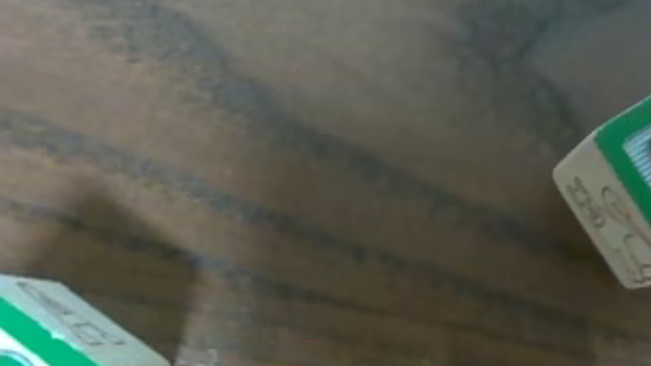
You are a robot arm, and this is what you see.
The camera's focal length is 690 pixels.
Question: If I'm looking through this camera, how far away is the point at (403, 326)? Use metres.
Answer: It's roughly 0.137 m from the lens.

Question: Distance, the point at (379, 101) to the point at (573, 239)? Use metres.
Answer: Approximately 0.050 m.

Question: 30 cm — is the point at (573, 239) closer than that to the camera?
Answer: yes

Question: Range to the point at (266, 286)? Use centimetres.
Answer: 14.2 cm or so.

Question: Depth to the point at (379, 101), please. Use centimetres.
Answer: Roughly 14.8 cm from the viewpoint.

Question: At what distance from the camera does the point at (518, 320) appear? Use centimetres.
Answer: Estimated at 13.6 cm.

